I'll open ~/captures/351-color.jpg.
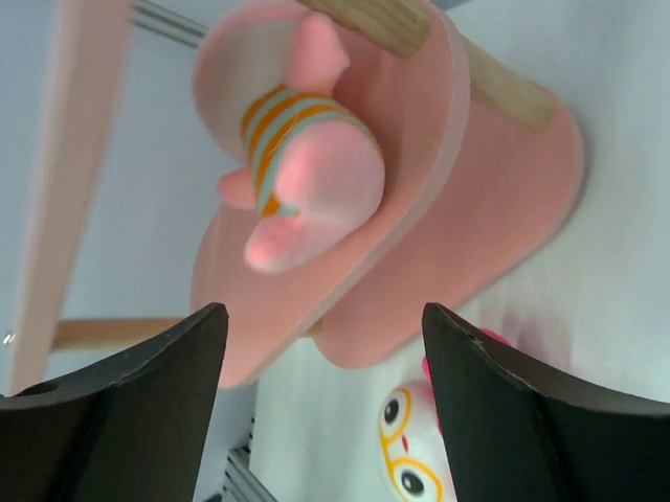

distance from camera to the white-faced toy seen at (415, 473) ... 34.5 centimeters.
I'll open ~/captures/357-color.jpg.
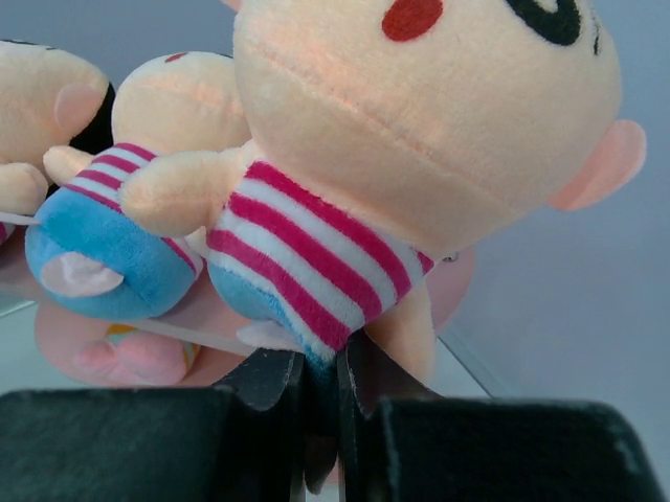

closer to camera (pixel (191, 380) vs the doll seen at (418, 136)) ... The doll seen at (418, 136).
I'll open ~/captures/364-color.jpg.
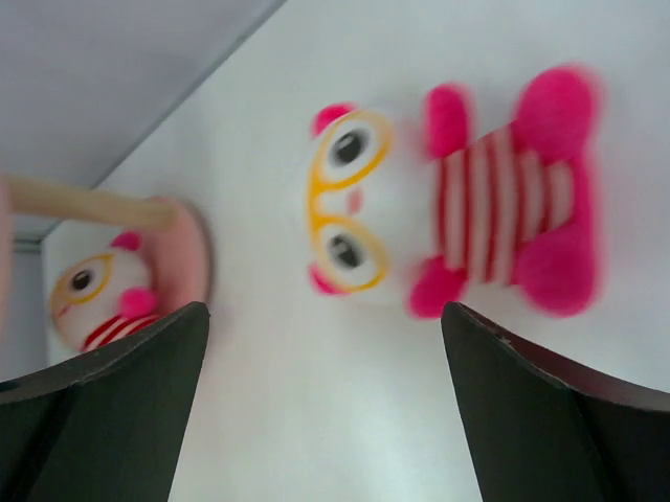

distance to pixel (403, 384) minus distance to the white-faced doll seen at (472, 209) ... 8.8 centimeters.
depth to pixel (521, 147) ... 19.4 centimeters.
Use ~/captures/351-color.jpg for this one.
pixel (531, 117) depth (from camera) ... 32.3 centimeters.
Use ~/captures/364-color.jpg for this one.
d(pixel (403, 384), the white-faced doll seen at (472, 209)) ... 14.5 centimeters.
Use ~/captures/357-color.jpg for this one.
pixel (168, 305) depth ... 19.5 centimeters.
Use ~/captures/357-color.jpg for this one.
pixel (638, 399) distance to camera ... 39.1 centimeters.
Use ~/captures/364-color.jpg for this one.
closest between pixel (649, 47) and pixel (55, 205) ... Pixel (649, 47).
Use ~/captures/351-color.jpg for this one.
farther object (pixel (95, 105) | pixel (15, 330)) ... Pixel (15, 330).
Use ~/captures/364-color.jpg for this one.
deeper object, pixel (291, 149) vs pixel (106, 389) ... Pixel (291, 149).
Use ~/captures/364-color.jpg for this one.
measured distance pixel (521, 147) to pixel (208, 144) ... 36.6 centimeters.
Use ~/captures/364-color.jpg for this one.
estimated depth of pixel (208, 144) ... 46.7 centimeters.
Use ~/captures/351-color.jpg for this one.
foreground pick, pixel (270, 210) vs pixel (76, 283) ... Pixel (270, 210).
